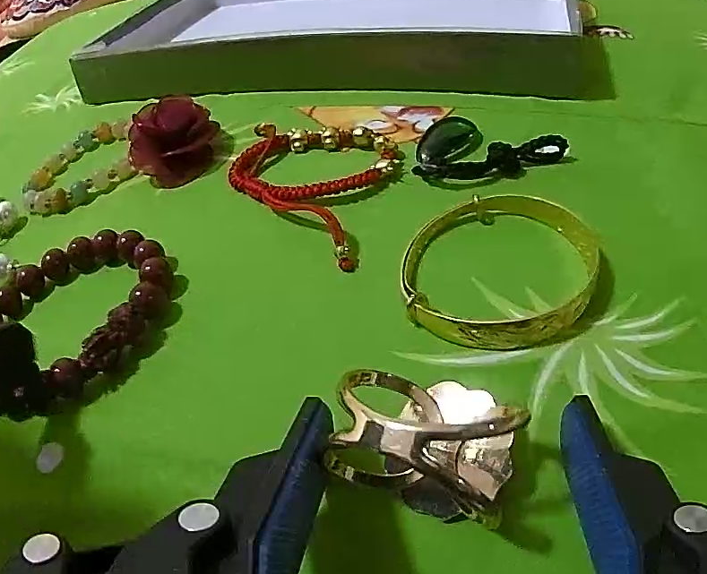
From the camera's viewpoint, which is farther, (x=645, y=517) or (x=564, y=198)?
(x=564, y=198)

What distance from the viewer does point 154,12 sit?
357 millimetres

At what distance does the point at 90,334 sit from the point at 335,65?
16.6 centimetres

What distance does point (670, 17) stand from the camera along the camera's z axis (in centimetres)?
31.1

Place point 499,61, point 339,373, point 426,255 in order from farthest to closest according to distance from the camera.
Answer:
point 499,61 > point 426,255 > point 339,373

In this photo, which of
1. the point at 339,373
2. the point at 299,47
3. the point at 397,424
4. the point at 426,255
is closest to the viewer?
the point at 397,424

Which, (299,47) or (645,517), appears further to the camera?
(299,47)

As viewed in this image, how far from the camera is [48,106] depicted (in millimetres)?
329

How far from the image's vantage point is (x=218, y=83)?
0.279 meters

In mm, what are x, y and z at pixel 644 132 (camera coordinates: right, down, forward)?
(122, -67, 206)

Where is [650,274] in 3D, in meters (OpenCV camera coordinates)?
(0.090, -0.004, 0.152)

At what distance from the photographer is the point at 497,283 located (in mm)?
160

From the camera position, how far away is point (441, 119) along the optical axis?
0.220m

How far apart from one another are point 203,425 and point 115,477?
0.097ft

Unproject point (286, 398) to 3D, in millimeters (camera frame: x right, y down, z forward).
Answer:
(-18, 29, 143)

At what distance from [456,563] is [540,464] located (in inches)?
1.21

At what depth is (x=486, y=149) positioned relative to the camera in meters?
0.209

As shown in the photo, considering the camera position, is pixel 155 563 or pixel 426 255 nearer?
pixel 155 563

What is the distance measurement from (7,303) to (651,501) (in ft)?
0.680

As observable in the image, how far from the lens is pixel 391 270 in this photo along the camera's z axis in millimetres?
170

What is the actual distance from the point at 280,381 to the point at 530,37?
0.177m

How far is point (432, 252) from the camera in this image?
6.79 inches

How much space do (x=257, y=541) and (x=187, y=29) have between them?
0.404 metres
